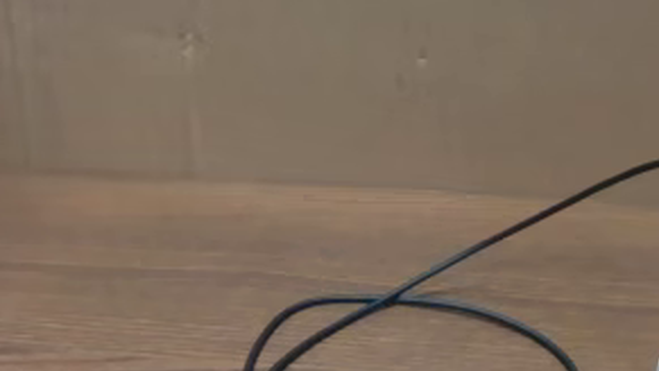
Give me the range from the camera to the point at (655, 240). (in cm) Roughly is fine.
55 cm
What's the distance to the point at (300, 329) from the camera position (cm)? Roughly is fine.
44 cm
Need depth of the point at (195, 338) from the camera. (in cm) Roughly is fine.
44 cm
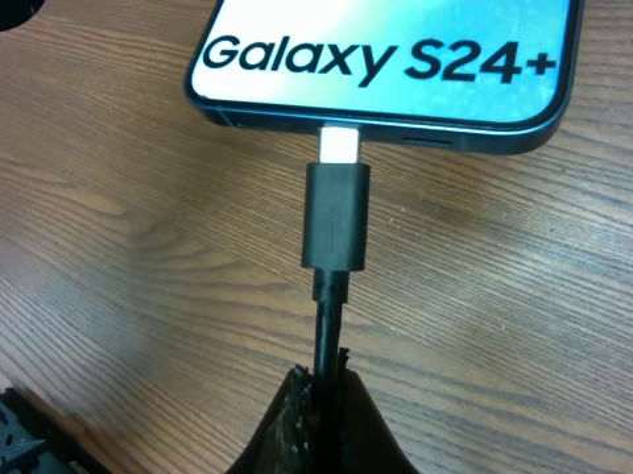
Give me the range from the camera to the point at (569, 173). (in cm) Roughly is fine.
25 cm
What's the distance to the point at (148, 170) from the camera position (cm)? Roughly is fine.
40 cm
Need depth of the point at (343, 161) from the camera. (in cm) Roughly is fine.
9 cm
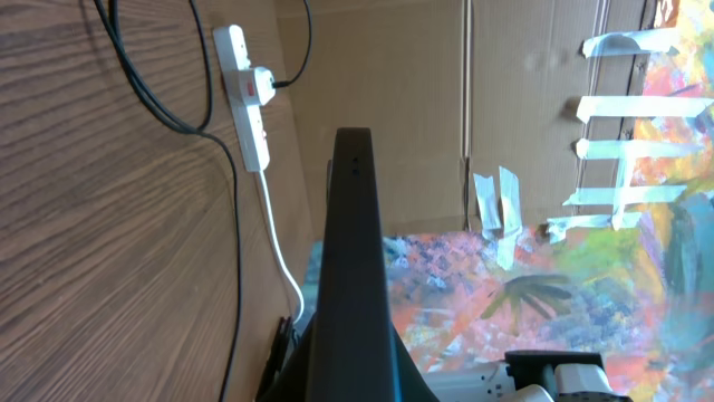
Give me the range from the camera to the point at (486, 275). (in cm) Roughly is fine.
113 cm
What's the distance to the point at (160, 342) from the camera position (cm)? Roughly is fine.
31 cm
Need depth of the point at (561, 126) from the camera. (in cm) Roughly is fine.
94 cm
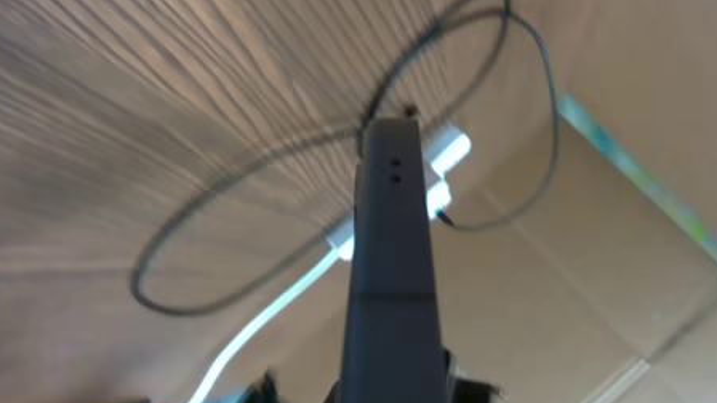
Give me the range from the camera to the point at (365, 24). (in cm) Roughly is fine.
34 cm
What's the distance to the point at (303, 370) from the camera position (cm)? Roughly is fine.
101 cm
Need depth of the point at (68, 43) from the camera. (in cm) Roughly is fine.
21 cm
